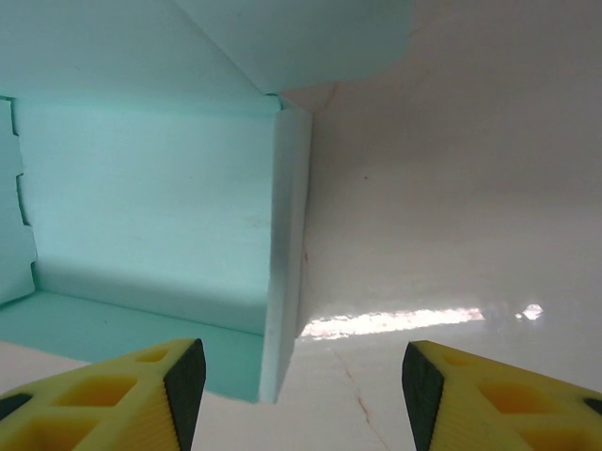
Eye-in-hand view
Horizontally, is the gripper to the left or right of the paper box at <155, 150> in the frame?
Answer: right
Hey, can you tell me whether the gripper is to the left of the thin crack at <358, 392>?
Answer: yes
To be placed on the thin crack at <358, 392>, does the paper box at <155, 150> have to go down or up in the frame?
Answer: down
